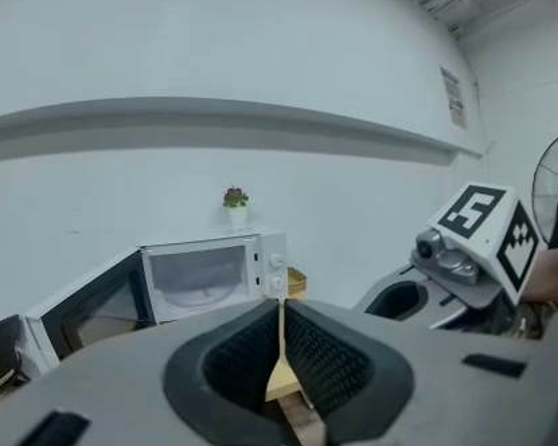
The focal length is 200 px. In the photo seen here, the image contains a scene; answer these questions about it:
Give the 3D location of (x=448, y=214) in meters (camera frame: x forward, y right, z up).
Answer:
(0.159, 0.159, 0.004)

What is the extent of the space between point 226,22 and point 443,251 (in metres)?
1.125

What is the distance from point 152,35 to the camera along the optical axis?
21.58 inches

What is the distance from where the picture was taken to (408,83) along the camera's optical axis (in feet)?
3.503

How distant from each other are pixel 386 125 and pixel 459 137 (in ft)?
3.538

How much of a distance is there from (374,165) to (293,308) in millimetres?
1311

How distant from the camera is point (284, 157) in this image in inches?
38.36

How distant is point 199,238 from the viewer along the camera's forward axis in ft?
1.905

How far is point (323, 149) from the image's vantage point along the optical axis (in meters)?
1.048

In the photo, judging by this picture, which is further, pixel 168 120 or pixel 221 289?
pixel 168 120

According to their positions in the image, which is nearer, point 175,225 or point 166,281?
point 166,281

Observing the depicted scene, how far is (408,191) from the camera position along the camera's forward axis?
1.333 meters

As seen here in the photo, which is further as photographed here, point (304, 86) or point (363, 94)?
point (363, 94)

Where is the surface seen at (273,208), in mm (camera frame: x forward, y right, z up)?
(981, -26, 68)

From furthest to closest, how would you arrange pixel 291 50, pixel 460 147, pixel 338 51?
pixel 460 147
pixel 338 51
pixel 291 50

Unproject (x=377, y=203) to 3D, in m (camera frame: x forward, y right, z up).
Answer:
(1.224, 0.630, 0.115)

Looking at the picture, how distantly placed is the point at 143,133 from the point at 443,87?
2.263 meters

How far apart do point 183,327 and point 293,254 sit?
0.984 metres

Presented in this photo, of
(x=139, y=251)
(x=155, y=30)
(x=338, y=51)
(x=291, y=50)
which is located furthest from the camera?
(x=338, y=51)

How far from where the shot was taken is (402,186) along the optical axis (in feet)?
4.288

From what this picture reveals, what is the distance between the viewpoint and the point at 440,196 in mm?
1514

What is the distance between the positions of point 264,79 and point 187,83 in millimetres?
323

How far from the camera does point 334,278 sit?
115.7cm
